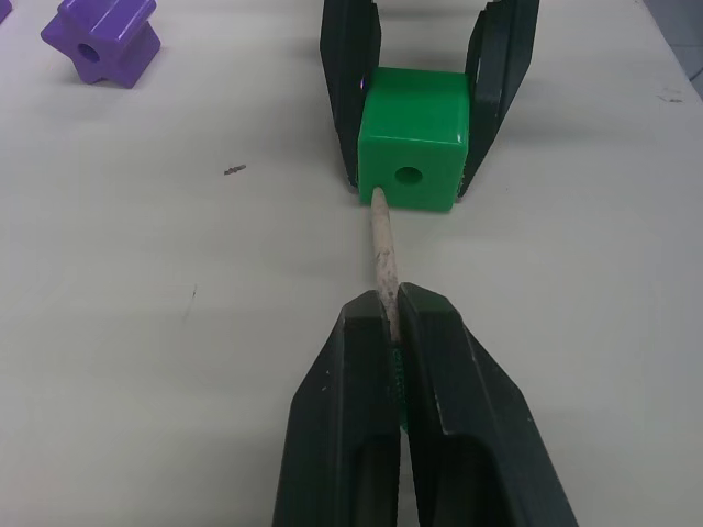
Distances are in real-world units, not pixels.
The Euclidean distance from point x=154, y=103 to point x=202, y=275 measures 8.2 centimeters.
By my estimate, point x=673, y=67 is 16.2 centimeters from the camera.
When point x=85, y=121 and point x=241, y=210 are compared by camera distance, the farther is point x=85, y=121.
